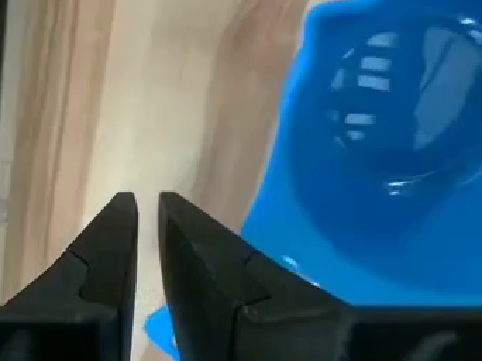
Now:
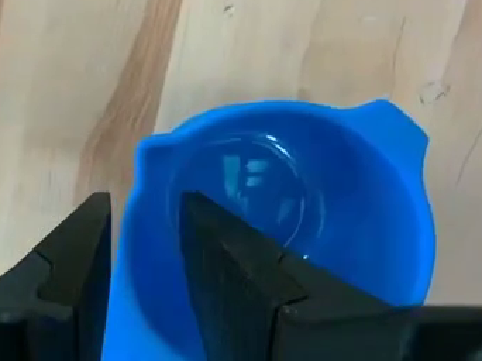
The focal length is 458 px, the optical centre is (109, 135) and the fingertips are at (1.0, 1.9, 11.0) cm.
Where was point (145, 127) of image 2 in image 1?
[295, 12]
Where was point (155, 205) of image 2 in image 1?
[320, 93]
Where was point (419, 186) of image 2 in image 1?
out of view
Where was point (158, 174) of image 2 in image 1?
[330, 48]
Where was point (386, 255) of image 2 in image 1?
out of view
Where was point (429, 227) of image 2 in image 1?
out of view
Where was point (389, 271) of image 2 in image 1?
out of view
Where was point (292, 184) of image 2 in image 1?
out of view
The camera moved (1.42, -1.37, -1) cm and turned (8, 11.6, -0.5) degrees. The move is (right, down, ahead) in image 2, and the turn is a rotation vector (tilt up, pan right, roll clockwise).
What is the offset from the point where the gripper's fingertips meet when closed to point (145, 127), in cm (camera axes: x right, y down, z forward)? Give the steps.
Match in image 1: (295, 12)
Lens distortion: small
With the camera's turn undone = (295, 12) rotated by (-8, -11.6, 0.5) degrees = (191, 85)
Shift in x = 191 − 145 = 46 px
Pixels from centre = 191 − 109 = 82 px
Depth = (focal length × move right − pixels from centre × move ahead) / shift = (458 × 1.42 − 82 × (-1)) / 46 = (650.36 − (-82)) / 46 = 732.36 / 46 = 15.9 cm
Right of the camera = (x − centre x) × depth / focal length = (145 − 109) × 15.9 / 458 = 1.2 cm
Down from the camera = (y − centre y) × depth / focal length = (127 − 135) × 15.9 / 458 = -0.3 cm
Offset = (right, down, depth) − fingertips = (1.2, -0.3, 15.9) − (1.0, 1.9, 11.0) = (0.2, -2.2, 4.9) cm
Between the fingers? no
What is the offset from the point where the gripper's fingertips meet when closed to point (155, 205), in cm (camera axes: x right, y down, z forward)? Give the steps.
Match in image 1: (320, 93)
Lens distortion: small
With the camera's turn undone = (320, 93) rotated by (-8, -11.6, 0.5) degrees = (215, 159)
Shift in x = 215 − 155 = 60 px
Pixels from centre = 215 − 109 = 106 px
Depth = (focal length × move right − pixels from centre × move ahead) / shift = (458 × 1.42 − 106 × (-1)) / 60 = (650.36 − (-106)) / 60 = 756.36 / 60 = 12.6 cm
Right of the camera = (x − centre x) × depth / focal length = (155 − 109) × 12.6 / 458 = 1.3 cm
Down from the camera = (y − centre y) × depth / focal length = (205 − 135) × 12.6 / 458 = 1.9 cm
Offset = (right, down, depth) − fingertips = (1.3, 1.9, 12.6) − (1.0, 1.9, 11.0) = (0.3, 0.0, 1.6) cm
Between the fingers? no
